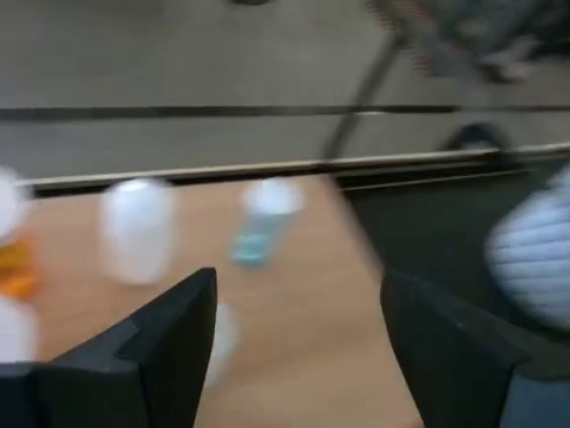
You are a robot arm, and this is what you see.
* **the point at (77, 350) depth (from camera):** 0.061 meters
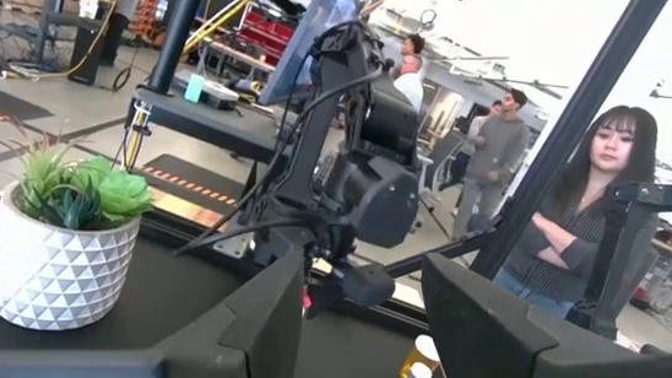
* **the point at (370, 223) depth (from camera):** 0.368 meters
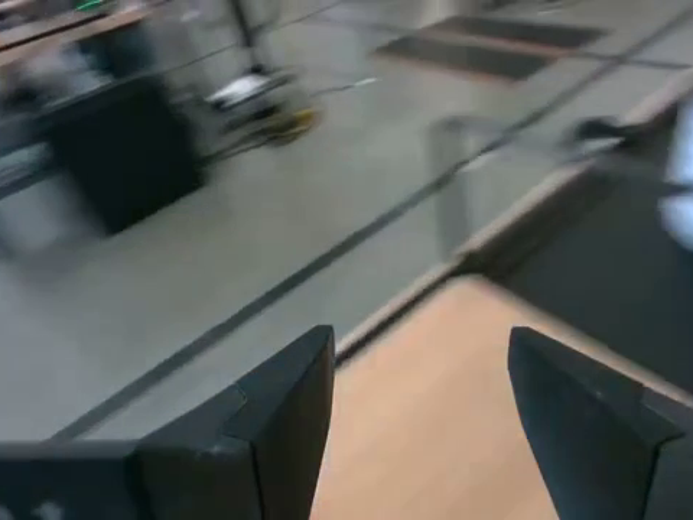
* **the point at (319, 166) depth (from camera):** 2.444 meters
